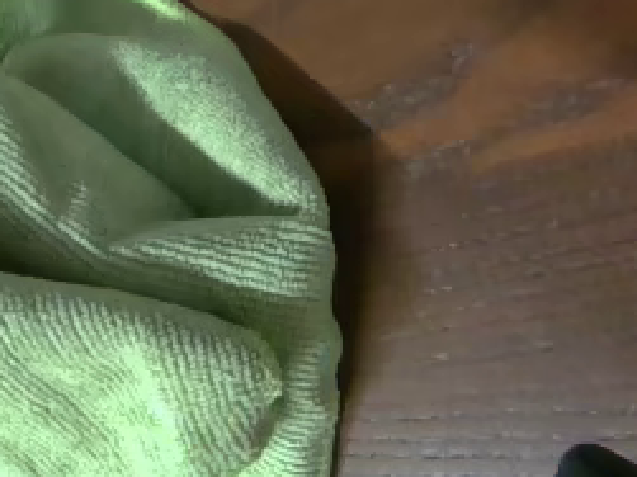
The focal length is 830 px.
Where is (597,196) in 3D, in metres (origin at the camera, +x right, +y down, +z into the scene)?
(0.050, -0.008, 0.167)

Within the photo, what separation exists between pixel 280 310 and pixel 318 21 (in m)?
0.072

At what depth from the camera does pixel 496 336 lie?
176 mm

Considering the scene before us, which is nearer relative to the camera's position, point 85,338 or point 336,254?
point 85,338

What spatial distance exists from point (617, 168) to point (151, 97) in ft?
0.333

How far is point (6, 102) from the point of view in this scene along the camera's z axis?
18.2 centimetres

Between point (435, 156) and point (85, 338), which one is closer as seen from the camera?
point (85, 338)

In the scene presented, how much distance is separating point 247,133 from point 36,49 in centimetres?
7.6

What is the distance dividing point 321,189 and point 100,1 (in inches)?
3.67

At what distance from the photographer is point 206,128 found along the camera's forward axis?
0.188 m

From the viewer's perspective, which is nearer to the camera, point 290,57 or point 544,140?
point 544,140

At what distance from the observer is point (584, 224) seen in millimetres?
168

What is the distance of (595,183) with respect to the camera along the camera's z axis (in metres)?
0.167

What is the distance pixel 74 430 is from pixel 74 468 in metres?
0.012

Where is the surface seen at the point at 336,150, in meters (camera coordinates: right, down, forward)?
(0.003, -0.020, 0.195)

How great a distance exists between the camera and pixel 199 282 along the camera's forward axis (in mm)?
170

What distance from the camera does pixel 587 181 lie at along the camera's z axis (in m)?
0.168

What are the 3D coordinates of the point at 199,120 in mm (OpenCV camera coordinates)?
(-28, -27, 189)

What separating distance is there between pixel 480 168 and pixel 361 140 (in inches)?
1.09

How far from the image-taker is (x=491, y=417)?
0.578 feet

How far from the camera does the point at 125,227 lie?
0.583 feet
